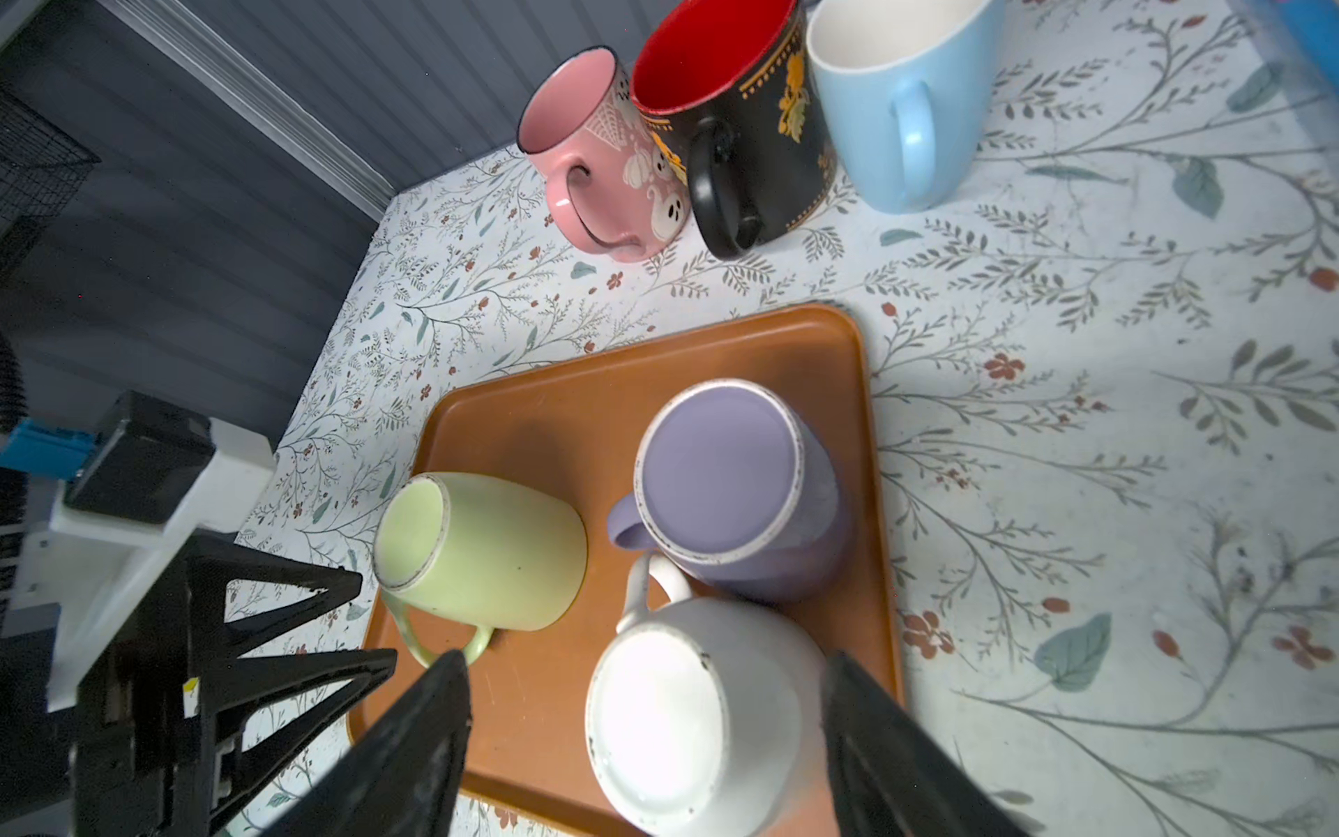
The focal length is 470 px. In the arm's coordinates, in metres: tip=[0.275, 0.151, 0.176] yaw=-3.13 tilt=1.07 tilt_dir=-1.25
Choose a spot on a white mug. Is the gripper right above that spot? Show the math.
White mug: at (704, 716)
Spot straight below the gripper: (759, 681)
Error right in the image ≈ -0.013 m
Error up in the image ≈ -0.009 m
Image right, in the arm's axes = (cos(yaw), sin(yaw)) = (cos(-3.13), sin(-3.13)) = (-1.000, -0.012)
Image up, in the arm's axes = (-sin(yaw), cos(yaw)) = (0.012, -1.000)
Move = error right · image right + error up · image up = -0.013 · (-1.000, -0.012) + (-0.009) · (0.012, -1.000) = (0.013, 0.009) m
Goal = tip + move = (0.275, 0.151) + (0.013, 0.009) = (0.288, 0.160) m
Distance to move = √(0.013² + 0.009²) = 0.016 m
Lined up (within 0.02 m)? 0.016 < 0.02, so yes
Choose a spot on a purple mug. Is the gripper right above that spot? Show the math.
Purple mug: at (736, 503)
Spot straight below the gripper: (759, 681)
Error right in the image ≈ 0.000 m
Error up in the image ≈ 0.056 m
Image right, in the arm's axes = (cos(yaw), sin(yaw)) = (cos(-3.13), sin(-3.13)) = (-1.000, -0.012)
Image up, in the arm's axes = (-sin(yaw), cos(yaw)) = (0.012, -1.000)
Move = error right · image right + error up · image up = 0.000 · (-1.000, -0.012) + 0.056 · (0.012, -1.000) = (0.001, -0.056) m
Goal = tip + move = (0.275, 0.151) + (0.001, -0.056) = (0.276, 0.095) m
Distance to move = √(0.001² + (-0.056)²) = 0.056 m
Lined up (within 0.02 m)? 0.056 ≥ 0.02, so no
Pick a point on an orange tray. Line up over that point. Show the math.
Orange tray: at (546, 428)
Spot straight below the gripper: (759, 681)
Error right in the image ≈ -0.174 m
Error up in the image ≈ 0.169 m
Image right, in the arm's axes = (cos(yaw), sin(yaw)) = (cos(-3.13), sin(-3.13)) = (-1.000, -0.012)
Image up, in the arm's axes = (-sin(yaw), cos(yaw)) = (0.012, -1.000)
Move = error right · image right + error up · image up = -0.174 · (-1.000, -0.012) + 0.169 · (0.012, -1.000) = (0.176, -0.167) m
Goal = tip + move = (0.275, 0.151) + (0.176, -0.167) = (0.451, -0.016) m
Distance to move = √(0.176² + (-0.167)²) = 0.243 m
Lined up before the move (within 0.02 m)? 0.243 ≥ 0.02, so no
